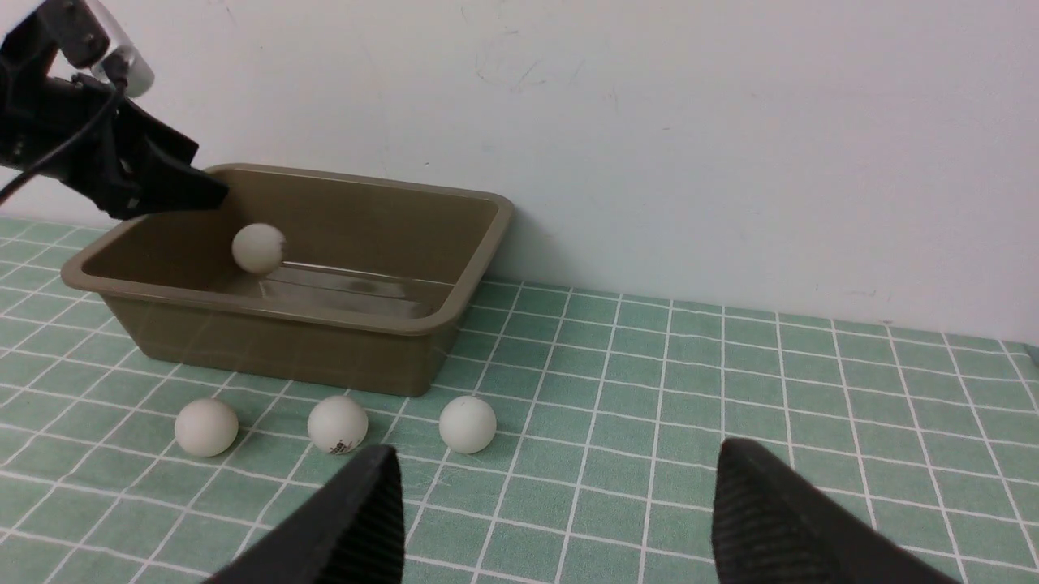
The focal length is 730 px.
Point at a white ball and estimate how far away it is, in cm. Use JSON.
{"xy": [207, 420], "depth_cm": 50.1}
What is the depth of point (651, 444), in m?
0.537
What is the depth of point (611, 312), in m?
0.685
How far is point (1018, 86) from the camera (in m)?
0.538
